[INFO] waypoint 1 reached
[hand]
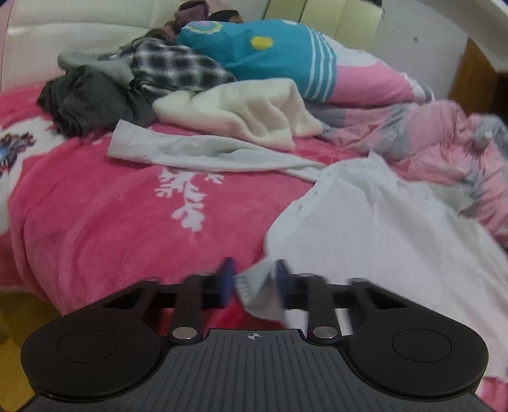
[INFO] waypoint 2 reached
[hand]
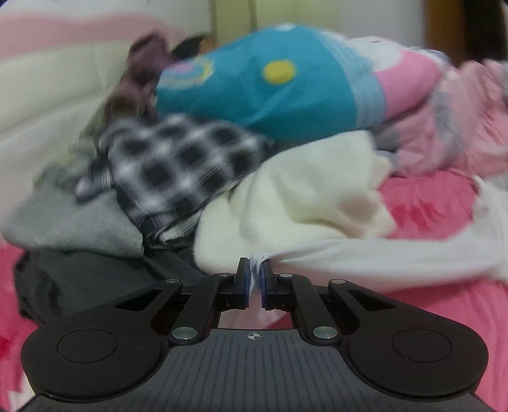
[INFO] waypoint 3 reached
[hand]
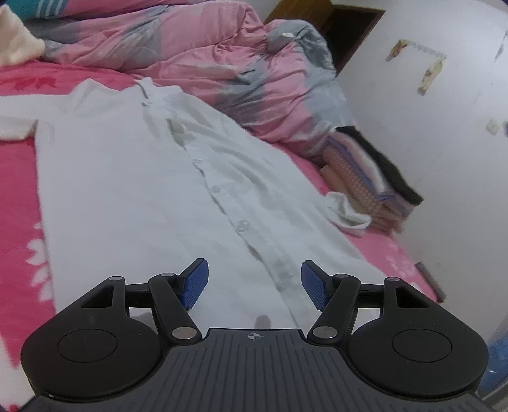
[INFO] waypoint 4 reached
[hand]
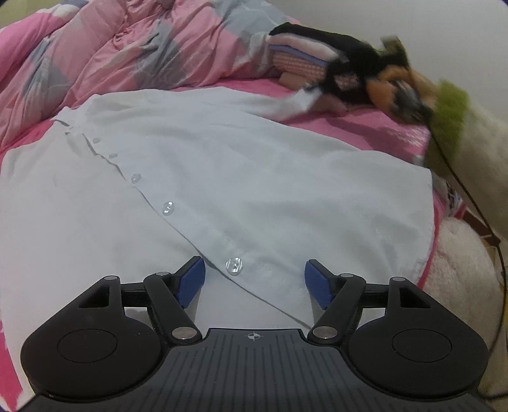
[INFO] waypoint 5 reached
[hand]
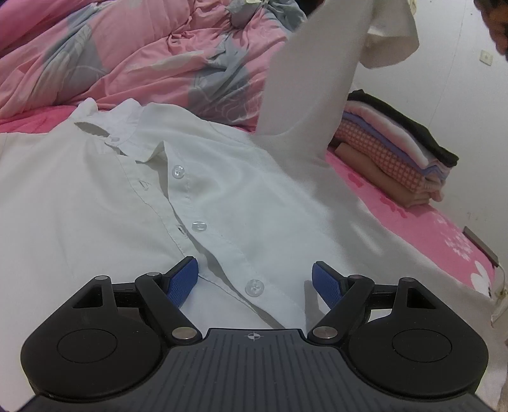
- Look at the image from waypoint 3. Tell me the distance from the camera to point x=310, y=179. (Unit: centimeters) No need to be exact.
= 60
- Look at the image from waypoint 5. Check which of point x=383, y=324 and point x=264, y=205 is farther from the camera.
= point x=264, y=205
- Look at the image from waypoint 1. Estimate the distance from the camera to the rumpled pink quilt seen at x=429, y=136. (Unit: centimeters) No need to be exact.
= 59
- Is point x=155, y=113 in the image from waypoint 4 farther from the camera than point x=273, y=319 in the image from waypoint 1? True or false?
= True.
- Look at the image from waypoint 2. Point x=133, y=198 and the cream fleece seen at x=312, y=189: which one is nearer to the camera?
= point x=133, y=198
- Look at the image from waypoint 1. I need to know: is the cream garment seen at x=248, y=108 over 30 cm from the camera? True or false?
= True.
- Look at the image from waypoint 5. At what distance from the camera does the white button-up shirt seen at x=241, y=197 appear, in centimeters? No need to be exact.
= 21
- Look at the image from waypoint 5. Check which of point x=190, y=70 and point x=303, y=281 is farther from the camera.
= point x=190, y=70
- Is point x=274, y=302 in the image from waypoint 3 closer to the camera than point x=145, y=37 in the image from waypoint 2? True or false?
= True.
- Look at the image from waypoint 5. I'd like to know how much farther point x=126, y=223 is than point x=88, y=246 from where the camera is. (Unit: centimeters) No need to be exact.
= 3
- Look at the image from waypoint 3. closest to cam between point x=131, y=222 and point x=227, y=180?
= point x=131, y=222
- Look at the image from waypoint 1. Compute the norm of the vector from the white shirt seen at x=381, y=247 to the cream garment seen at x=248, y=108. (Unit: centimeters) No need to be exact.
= 32
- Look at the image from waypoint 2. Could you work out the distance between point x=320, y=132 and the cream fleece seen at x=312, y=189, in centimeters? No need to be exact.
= 18
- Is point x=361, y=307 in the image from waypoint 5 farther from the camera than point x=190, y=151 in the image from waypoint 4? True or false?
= False.
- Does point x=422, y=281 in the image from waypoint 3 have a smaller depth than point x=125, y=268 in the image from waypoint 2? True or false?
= False.
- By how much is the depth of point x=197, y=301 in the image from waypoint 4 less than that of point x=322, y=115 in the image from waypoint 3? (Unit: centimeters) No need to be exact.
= 56
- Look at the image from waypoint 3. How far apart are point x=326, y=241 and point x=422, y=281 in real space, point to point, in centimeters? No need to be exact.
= 44
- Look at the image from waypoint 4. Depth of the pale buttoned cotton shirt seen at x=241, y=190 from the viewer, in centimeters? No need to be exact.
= 21
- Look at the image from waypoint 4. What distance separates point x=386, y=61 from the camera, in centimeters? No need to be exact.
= 25
